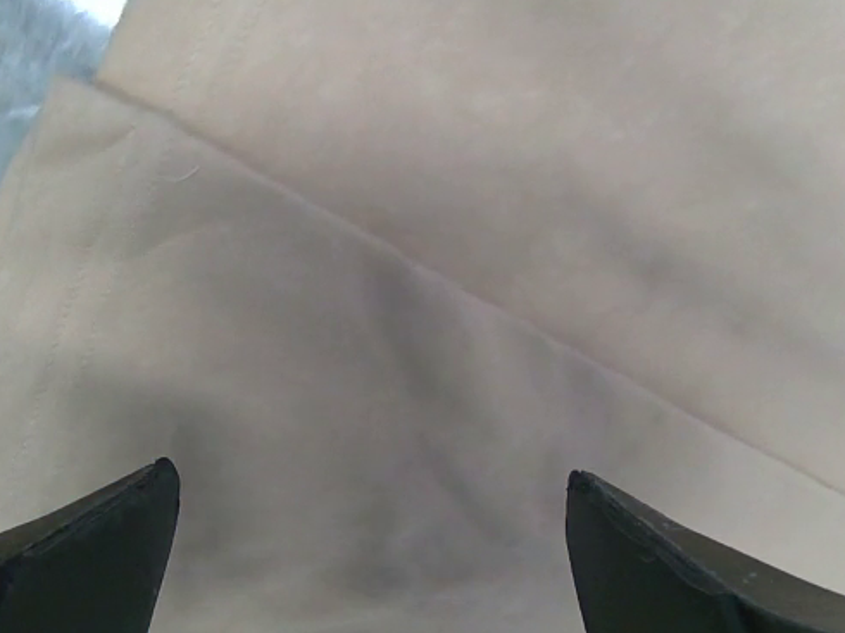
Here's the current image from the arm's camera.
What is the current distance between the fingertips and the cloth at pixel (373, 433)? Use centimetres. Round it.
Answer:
2 cm from the fingertips.
